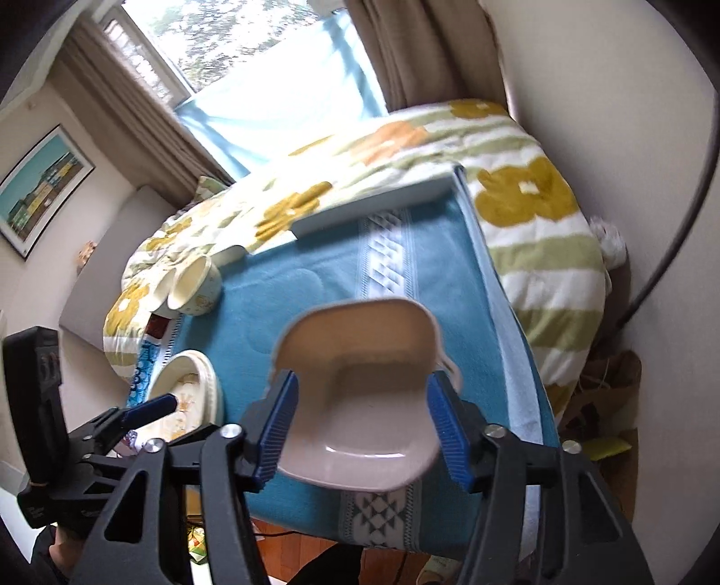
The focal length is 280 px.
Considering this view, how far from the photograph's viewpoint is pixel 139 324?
84.0 centimetres

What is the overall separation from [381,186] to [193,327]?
1.945 feet

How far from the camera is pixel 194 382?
33.0 centimetres

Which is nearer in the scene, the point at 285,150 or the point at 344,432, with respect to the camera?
the point at 344,432

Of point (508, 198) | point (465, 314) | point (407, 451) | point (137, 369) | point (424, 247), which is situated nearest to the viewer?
point (407, 451)

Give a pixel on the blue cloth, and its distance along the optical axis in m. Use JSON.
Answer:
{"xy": [324, 287], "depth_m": 0.351}

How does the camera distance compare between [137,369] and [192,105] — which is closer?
[137,369]

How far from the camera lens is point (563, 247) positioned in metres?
0.405

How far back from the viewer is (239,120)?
121.5cm

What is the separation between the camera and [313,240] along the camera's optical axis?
0.410 metres

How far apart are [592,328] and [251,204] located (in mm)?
1198

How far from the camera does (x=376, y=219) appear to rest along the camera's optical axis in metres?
0.375

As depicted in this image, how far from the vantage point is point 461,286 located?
272 millimetres

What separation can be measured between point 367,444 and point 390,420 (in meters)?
0.029

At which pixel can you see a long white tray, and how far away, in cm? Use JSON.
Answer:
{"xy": [374, 206], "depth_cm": 37.3}

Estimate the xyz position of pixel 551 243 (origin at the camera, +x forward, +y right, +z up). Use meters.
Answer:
(0.423, 0.357, 0.122)

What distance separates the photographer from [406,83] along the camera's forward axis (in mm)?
917

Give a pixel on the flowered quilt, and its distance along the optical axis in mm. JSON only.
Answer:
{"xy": [518, 197], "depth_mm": 512}

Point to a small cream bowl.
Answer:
[198, 283]

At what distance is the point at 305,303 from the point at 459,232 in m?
0.210

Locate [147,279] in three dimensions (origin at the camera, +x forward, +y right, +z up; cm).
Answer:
(101.5, -101.3, 13.4)
